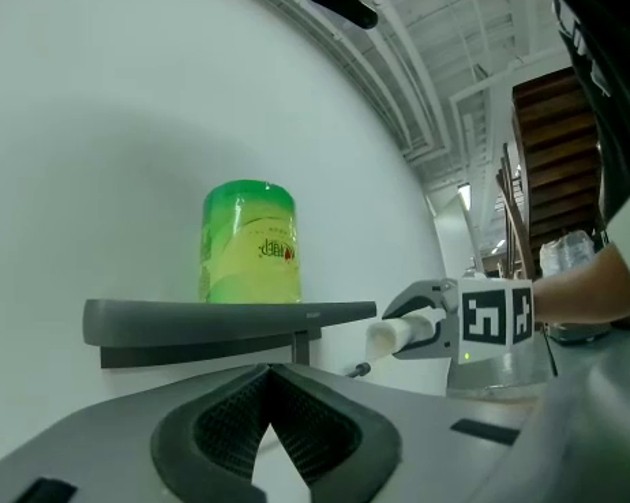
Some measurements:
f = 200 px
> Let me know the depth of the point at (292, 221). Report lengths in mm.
About 175 mm.
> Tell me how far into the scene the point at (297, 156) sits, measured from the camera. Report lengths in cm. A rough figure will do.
39 cm or so.
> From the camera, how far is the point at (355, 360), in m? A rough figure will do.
0.37 m.
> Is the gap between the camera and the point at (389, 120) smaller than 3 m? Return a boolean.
True
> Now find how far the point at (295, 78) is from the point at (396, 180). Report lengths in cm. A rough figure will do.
About 88 cm.
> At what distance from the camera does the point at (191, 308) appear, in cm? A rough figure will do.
The point at (191, 308) sits about 8 cm away.
